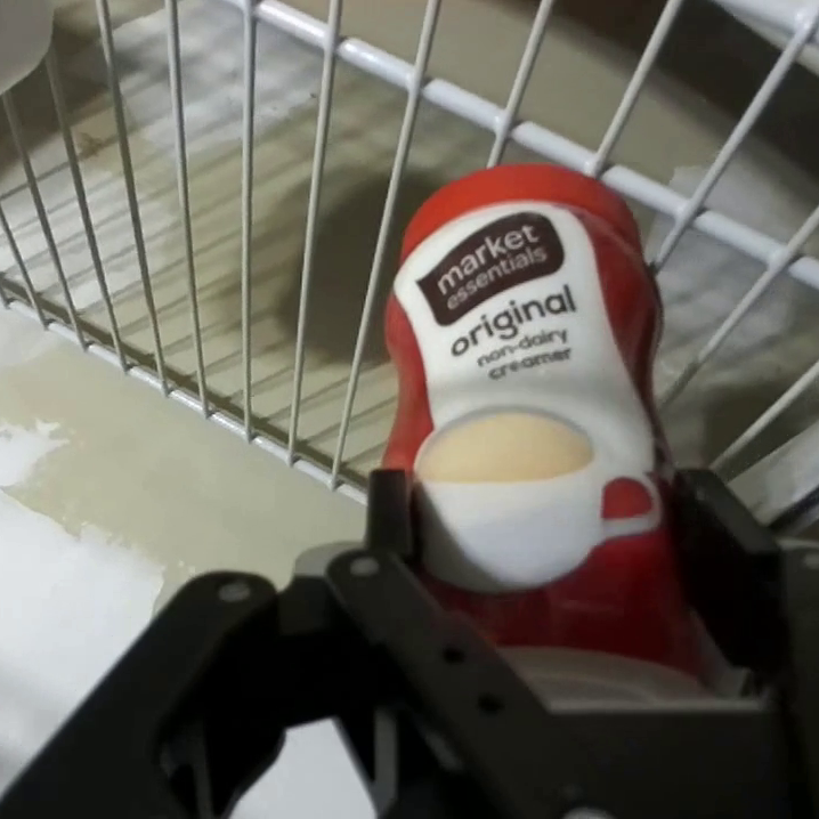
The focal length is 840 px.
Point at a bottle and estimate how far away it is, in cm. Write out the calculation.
Location: (526, 440)
Edge pixels: (388, 442), (653, 413)
Apparent size = √((653 − 388)² + (442 − 413)²) = 267 px
Actual size ≈ 5.4 cm
Distance from the camera = focal length × actual size ÷ apparent size = 840 × 5.4 ÷ 267 = 17.0 cm
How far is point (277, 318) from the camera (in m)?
0.336
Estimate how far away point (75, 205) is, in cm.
34.3
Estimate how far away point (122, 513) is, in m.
0.424
